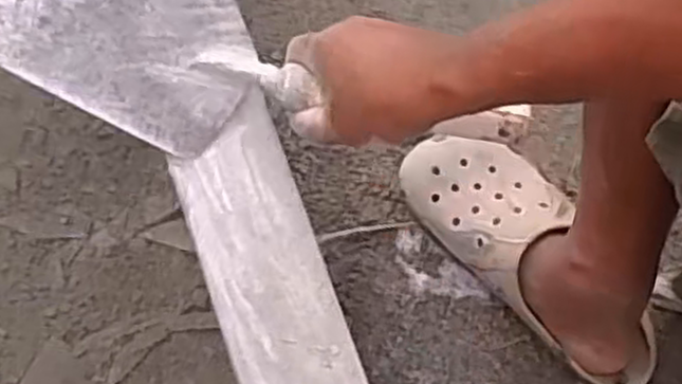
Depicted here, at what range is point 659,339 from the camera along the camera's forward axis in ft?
2.31

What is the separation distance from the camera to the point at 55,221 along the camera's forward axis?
2.576 feet

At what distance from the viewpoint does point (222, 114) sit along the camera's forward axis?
57.5 cm

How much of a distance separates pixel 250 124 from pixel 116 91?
8.9 centimetres

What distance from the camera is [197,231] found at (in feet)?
1.84

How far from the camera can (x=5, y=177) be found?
802 mm

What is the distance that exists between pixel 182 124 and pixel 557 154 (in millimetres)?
372

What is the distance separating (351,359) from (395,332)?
0.735 feet

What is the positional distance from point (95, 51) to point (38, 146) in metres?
0.30

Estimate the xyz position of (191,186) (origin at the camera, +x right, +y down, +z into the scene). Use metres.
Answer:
(-0.099, -0.003, 0.568)

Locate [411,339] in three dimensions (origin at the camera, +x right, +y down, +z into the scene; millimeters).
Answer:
(66, 135, 735)

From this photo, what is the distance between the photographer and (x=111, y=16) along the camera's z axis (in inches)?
21.52

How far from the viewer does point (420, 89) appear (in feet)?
1.50

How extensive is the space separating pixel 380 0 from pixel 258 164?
34.1 cm

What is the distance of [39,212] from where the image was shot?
2.592ft

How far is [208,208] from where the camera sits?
56.3 centimetres

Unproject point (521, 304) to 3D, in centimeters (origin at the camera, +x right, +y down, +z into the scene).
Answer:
(15.6, 9.7, 68.4)

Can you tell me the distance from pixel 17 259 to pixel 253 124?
0.32m
